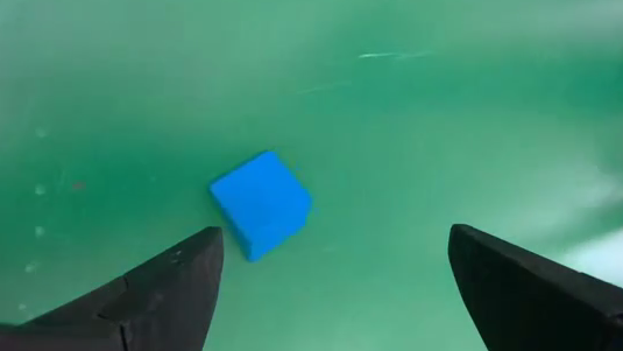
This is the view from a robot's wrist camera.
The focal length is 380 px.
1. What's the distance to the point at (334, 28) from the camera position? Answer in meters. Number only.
0.165
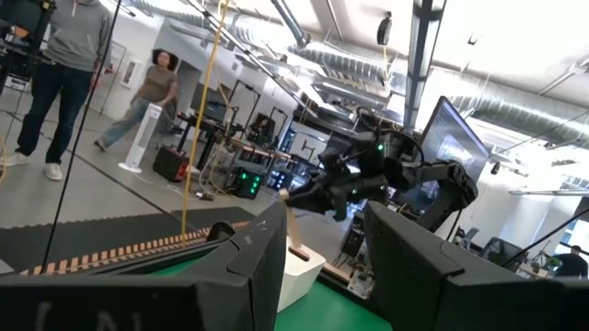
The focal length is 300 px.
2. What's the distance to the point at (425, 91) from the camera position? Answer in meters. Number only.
3.785
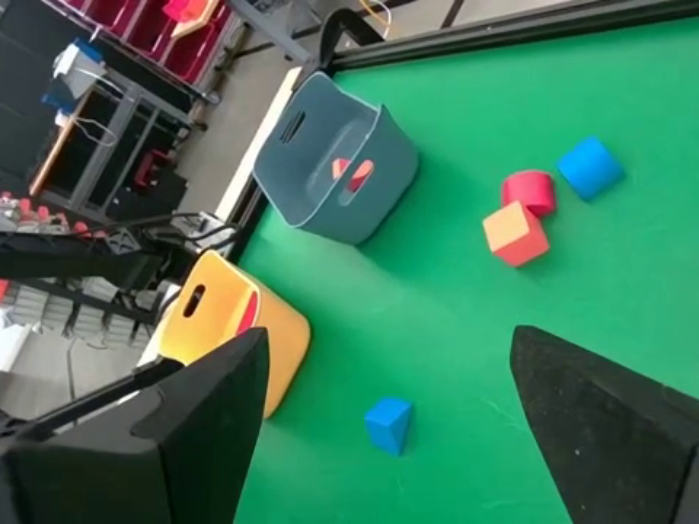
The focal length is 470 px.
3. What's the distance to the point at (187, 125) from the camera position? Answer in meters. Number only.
3.755
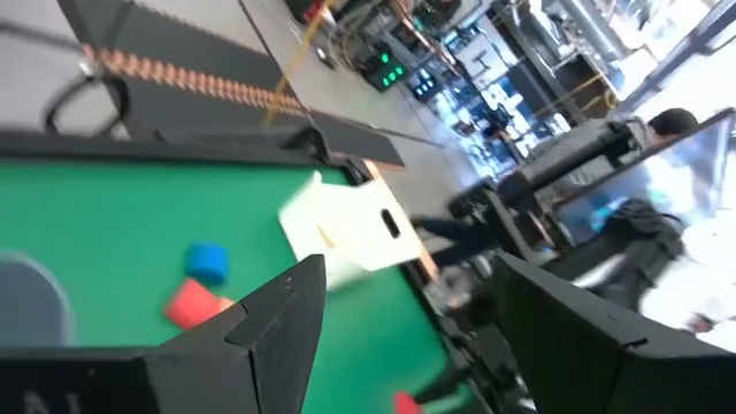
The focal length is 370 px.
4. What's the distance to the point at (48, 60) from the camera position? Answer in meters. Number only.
1.319
